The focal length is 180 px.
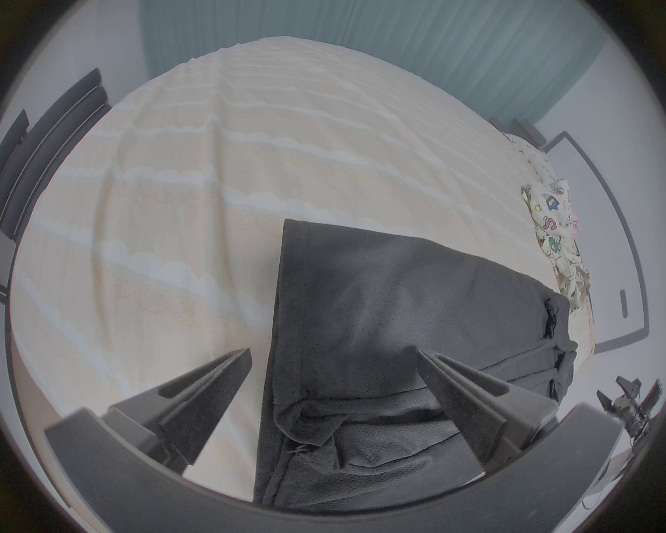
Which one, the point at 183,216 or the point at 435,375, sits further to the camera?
the point at 183,216

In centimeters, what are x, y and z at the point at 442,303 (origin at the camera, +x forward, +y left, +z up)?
(12.3, -8.5, -2.8)

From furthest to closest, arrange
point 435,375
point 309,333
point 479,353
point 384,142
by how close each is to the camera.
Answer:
point 384,142 > point 479,353 > point 309,333 > point 435,375

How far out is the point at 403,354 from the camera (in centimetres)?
10.2

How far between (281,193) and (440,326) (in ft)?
0.513

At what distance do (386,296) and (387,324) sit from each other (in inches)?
0.69

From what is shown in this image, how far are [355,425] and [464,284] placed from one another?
5.46 inches

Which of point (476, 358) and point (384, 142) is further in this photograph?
point (384, 142)

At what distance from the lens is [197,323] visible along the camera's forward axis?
8.6 cm

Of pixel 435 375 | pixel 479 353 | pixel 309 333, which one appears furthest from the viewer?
pixel 479 353

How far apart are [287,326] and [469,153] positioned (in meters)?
0.457

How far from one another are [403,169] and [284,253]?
168 mm

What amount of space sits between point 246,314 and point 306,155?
145 mm

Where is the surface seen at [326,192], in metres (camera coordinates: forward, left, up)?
(0.142, 0.004, 0.061)

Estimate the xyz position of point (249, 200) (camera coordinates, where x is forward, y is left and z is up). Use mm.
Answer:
(123, 61, 49)

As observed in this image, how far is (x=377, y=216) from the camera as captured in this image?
0.146m

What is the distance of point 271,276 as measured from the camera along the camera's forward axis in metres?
0.109

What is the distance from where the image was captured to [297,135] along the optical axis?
0.159m

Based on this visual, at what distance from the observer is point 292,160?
0.478ft

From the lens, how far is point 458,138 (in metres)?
0.297

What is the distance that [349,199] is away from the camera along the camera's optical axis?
145 millimetres

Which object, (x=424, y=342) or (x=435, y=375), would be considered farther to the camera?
(x=424, y=342)

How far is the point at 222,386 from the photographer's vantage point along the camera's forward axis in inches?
2.39
